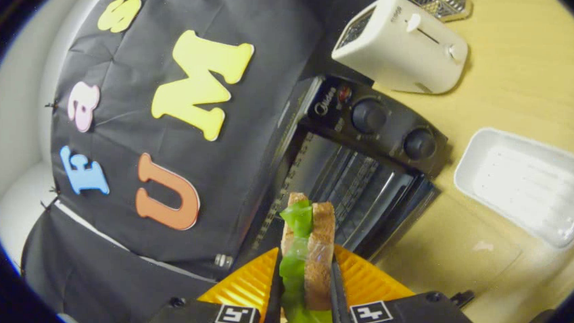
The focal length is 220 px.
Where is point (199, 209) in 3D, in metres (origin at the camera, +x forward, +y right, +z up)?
(0.767, -0.337, -0.206)

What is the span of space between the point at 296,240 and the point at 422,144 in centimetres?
16.3

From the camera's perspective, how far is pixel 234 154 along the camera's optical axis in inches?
26.98

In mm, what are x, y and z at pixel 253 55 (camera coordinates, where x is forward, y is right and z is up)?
(561, -100, 350)

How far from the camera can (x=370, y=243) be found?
0.245 meters

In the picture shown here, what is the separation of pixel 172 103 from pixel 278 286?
2.388ft

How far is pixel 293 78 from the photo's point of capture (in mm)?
576

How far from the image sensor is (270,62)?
0.566 metres

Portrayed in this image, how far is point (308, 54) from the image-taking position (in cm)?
54.4

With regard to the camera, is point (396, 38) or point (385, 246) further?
point (385, 246)

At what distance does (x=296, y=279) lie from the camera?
107 mm

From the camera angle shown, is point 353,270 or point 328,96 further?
point 328,96

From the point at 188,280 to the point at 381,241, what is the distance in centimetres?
99.5

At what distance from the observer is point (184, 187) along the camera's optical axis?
0.740 metres

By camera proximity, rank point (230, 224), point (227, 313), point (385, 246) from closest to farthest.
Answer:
point (227, 313) < point (385, 246) < point (230, 224)

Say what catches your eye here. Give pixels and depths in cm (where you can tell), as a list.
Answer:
- empty white tray (527, 184)
- oven (364, 136): 18.9 cm

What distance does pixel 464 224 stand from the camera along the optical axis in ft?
0.511

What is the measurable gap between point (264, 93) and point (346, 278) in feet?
1.956
